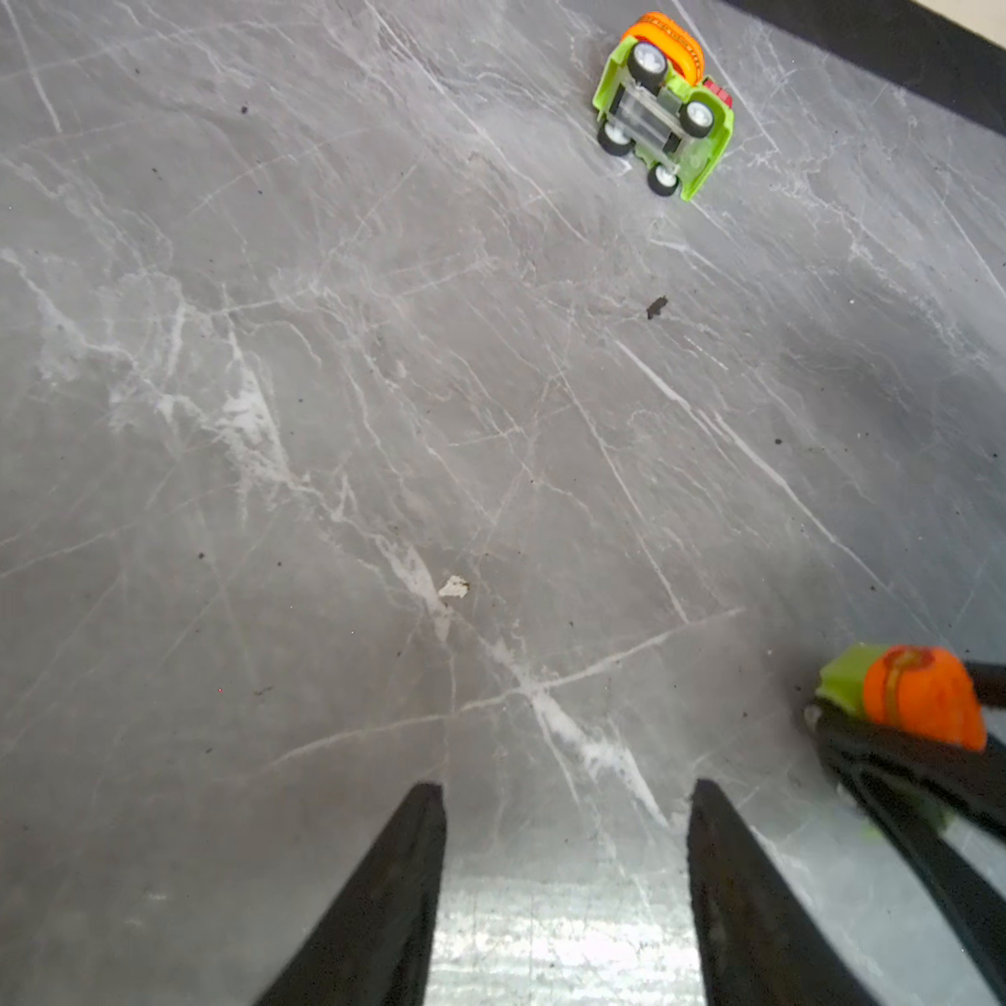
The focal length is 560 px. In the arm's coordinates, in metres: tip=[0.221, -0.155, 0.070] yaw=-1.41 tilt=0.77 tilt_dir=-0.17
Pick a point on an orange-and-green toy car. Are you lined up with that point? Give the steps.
Orange-and-green toy car: at (661, 106)
Going straight down, the gripper lands at: (492, 755)
Gap right in the picture ≈ 0.047 m
Gap up in the picture ≈ 0.187 m
Picture right, in the arm's axes = (cos(yaw), sin(yaw)) = (cos(-1.41), sin(-1.41)) = (0.160, -0.987)
Picture up, in the arm's axes = (-sin(yaw), cos(yaw)) = (0.987, 0.160)
Move = gap right × picture right + gap up × picture up = 0.047 × (0.160, -0.987) + 0.187 × (0.987, 0.160) = (0.192, -0.016) m
Target = tip + move = (0.221, -0.155) + (0.192, -0.016) = (0.413, -0.171) m
Length of the move = √(0.192² + (-0.016)²) = 0.193 m
Lined up (within 0.02 m)? 0.193 ≥ 0.02, so no
